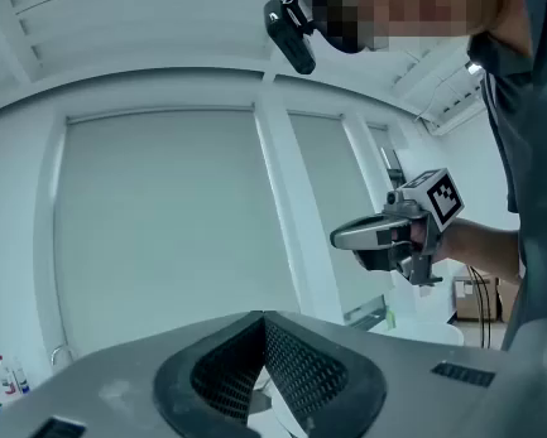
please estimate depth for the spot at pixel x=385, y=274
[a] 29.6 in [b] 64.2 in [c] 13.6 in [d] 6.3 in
[b]
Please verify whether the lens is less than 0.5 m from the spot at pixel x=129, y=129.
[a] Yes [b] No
[b]
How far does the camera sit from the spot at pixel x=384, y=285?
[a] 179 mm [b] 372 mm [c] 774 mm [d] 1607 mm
[d]
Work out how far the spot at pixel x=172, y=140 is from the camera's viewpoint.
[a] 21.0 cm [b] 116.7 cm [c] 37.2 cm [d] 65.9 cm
[b]
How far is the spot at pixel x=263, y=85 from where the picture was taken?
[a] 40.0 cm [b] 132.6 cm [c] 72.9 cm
[b]
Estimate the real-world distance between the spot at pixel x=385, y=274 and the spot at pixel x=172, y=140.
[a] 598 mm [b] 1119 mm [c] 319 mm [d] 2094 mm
[d]
